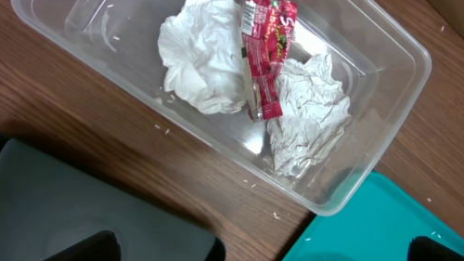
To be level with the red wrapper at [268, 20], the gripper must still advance 28 centimeters.
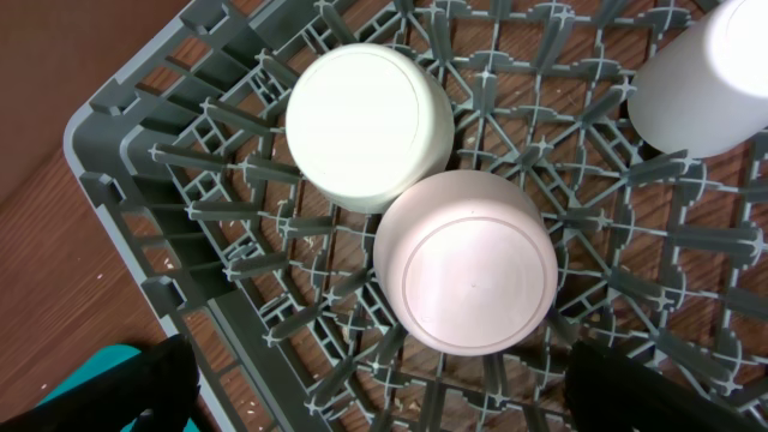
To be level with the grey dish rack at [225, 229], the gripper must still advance 26 centimeters.
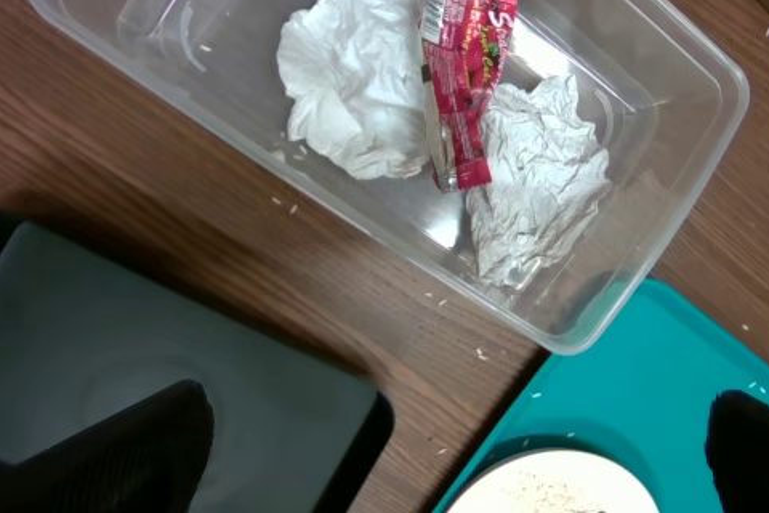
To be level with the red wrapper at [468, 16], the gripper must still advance 28 centimeters.
